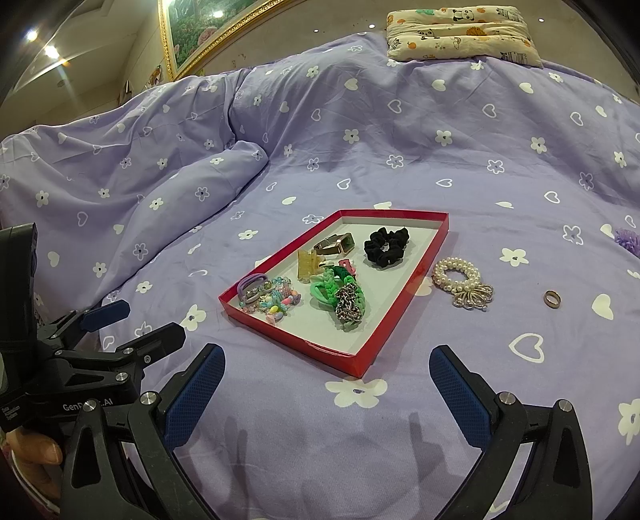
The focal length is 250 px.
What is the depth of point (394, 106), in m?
0.483
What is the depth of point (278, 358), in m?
0.199
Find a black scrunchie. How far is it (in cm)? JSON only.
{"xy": [396, 239], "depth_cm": 31.8}
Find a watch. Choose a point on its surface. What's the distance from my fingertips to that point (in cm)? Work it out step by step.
Where the fingertips would meet: pixel (327, 342), depth ≈ 12.9 cm
Watch: pixel (339, 244), depth ≈ 35.3 cm
Ahead = object depth - fingertip depth = 35.3 - 12.9 = 22.4 cm
Right of the fingertips ≈ 1.9 cm
Down from the fingertips ≈ -7.9 cm
Total distance = √(ahead² + right² + down²) = √(22.4² + 1.9² + (-7.9)²) = 23.8 cm
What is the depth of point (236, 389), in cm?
16.9
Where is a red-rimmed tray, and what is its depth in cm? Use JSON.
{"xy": [310, 329], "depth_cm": 24.5}
